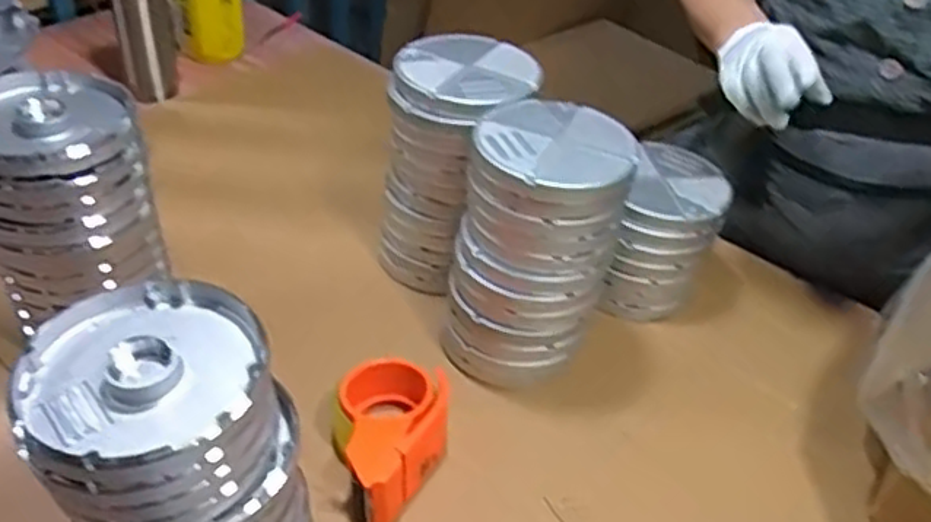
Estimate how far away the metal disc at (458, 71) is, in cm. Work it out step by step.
Opposite edges: (391, 71), (542, 71)
Actual size ≈ 14.4 cm
Size in pixels = 542 − 391 = 151 px
Focal length ≈ 840 px
Distance = focal length × actual size ÷ size in pixels = 840 × 14.4 ÷ 151 = 80.1 cm
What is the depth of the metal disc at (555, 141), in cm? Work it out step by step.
Opposite edges: (473, 139), (637, 154)
Actual size ≈ 13.9 cm
Size in pixels = √((637 − 473)² + (154 − 139)²) = 165 px
Distance = focal length × actual size ÷ size in pixels = 840 × 13.9 ÷ 165 = 70.8 cm
